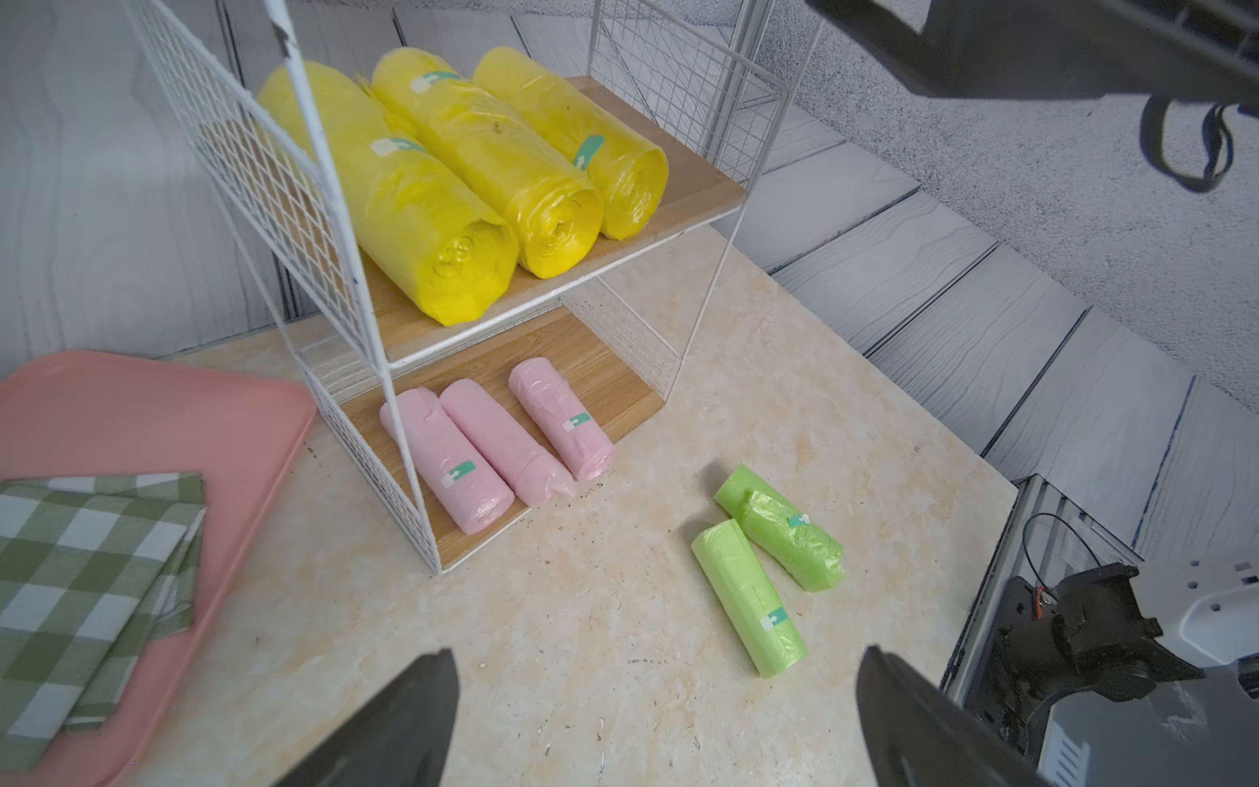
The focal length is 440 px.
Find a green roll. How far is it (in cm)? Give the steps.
Position in the image: (723, 550)
Endpoints: (725, 610), (772, 585)
Apparent span = sqrt((772 - 725)^2 + (610 - 585)^2) = 53 px
Actual span ≈ 4.7 cm
Distance = focal length * actual span / apparent span = 440 * 4.7 / 53 = 39.0 cm
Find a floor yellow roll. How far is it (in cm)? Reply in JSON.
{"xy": [439, 241], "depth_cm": 17.4}
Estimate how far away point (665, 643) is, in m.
0.39
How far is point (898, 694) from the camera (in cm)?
7.9
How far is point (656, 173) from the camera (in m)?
0.26
